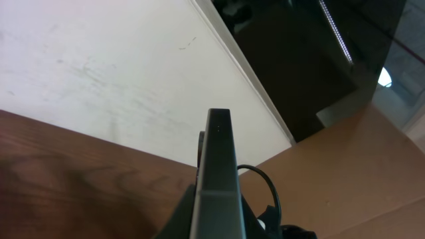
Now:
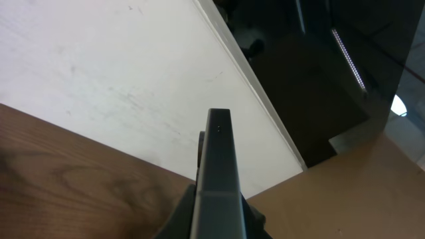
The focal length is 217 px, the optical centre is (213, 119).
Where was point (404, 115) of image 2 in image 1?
[389, 85]
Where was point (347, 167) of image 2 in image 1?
[335, 140]
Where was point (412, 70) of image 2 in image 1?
[399, 40]
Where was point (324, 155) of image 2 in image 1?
[312, 129]
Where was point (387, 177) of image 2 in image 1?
[374, 148]
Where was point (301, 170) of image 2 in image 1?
[289, 146]
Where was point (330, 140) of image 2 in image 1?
[317, 113]
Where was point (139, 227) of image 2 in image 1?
[114, 216]
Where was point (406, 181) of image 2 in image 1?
[392, 150]
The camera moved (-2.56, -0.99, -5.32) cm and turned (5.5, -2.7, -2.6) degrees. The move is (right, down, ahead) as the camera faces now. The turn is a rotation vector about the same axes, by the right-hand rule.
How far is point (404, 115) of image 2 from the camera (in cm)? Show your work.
Match in image 1: (389, 85)
Lens distortion: small
With the camera's turn undone = (389, 85) rotated by (-5.5, 2.7, 2.6) degrees = (406, 114)
Shift in x = 406 - 404 = 2 px, too small to triangulate
Depth ≈ 284.7 cm
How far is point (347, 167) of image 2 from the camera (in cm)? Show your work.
Match in image 1: (335, 140)
Lens distortion: small
With the camera's turn undone = (335, 140) rotated by (-5.5, 2.7, 2.6) degrees = (349, 168)
Shift in x = 349 - 347 = 2 px, too small to triangulate
Depth ≈ 100.7 cm
